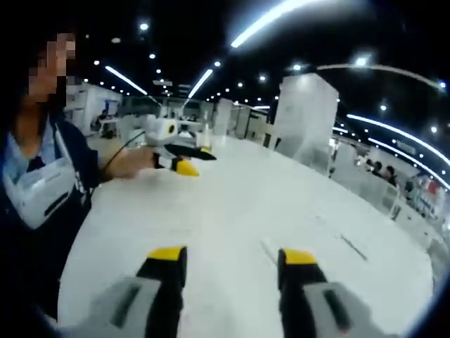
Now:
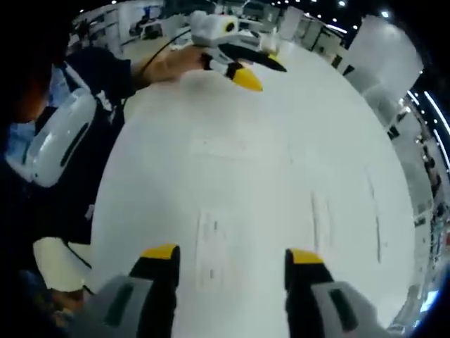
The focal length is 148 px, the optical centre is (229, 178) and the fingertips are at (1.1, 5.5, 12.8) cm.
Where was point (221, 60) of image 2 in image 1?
[166, 157]
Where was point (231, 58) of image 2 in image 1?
[174, 154]
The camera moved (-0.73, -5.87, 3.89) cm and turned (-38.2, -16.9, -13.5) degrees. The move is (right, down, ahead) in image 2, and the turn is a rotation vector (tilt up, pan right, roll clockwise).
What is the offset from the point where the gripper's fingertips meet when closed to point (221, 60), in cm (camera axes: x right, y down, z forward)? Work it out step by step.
Same point in image 1: (166, 157)
Lens distortion: too large to triangulate
Depth ≈ 17.7 cm
Right of the camera ≈ -1.3 cm
Down from the camera ≈ -18.4 cm
Offset = (right, down, depth) - fingertips = (-1.3, -18.4, 17.7) - (1.1, 5.5, 12.8) = (-2.4, -23.9, 4.9) cm
Would the fingertips close on that exact spot? no
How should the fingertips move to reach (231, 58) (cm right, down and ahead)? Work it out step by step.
Same point in image 1: (174, 154)
Lens distortion: too large to triangulate
Depth ≈ 18.5 cm
Right of the camera ≈ 0.3 cm
Down from the camera ≈ -19.7 cm
Offset = (right, down, depth) - fingertips = (0.3, -19.7, 18.5) - (1.1, 5.5, 12.8) = (-0.8, -25.2, 5.7) cm
Would the fingertips close on that exact spot? no
